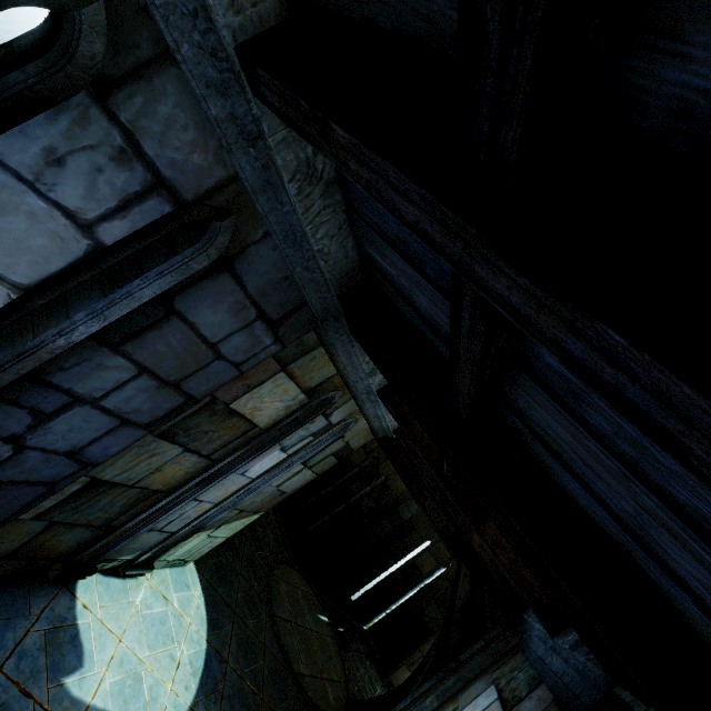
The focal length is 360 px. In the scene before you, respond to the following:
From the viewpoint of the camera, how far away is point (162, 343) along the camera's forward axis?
2525 mm

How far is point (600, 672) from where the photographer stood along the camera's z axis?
7.05 ft

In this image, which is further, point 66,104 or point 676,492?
point 66,104

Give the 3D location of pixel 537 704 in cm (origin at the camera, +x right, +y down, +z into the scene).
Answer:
(140, 269, 274)

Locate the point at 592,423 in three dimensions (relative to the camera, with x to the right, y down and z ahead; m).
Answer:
(0.86, 0.25, 1.29)

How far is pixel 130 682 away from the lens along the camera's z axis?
3.98 m

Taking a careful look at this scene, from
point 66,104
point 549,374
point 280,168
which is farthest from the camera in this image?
point 280,168

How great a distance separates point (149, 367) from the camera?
260cm

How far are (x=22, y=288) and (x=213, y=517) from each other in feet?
13.7

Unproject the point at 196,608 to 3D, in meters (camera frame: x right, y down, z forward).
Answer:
(-2.50, 3.97, 5.58)

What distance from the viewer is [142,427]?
3.02m

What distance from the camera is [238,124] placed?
5.87 feet

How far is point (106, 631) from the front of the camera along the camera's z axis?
4.07 m

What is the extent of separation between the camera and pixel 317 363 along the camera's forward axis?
3756 millimetres

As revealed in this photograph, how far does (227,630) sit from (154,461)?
4315 mm

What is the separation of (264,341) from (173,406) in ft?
3.10

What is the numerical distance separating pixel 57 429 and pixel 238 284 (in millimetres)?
1674

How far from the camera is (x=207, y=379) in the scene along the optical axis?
9.88ft

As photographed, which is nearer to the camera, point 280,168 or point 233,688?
point 280,168

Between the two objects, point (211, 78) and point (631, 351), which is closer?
point (631, 351)

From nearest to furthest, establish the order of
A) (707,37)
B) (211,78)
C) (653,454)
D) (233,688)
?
(707,37)
(653,454)
(211,78)
(233,688)

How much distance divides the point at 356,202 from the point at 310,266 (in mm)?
653

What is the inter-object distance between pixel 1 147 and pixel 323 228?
153 cm
